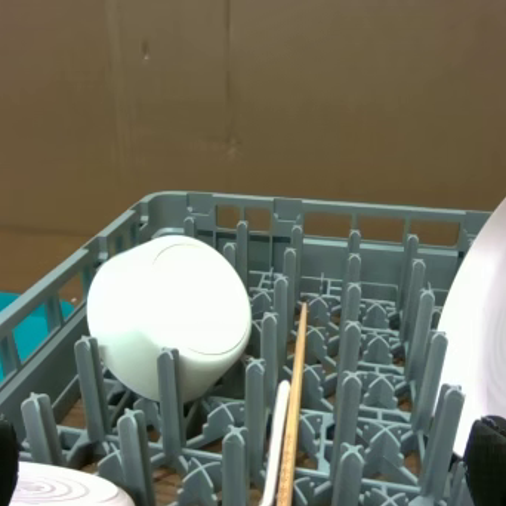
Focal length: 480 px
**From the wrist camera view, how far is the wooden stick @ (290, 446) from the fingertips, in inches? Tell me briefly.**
From the end effector fingertips to the wooden stick @ (290, 446) it is 7.9 in.

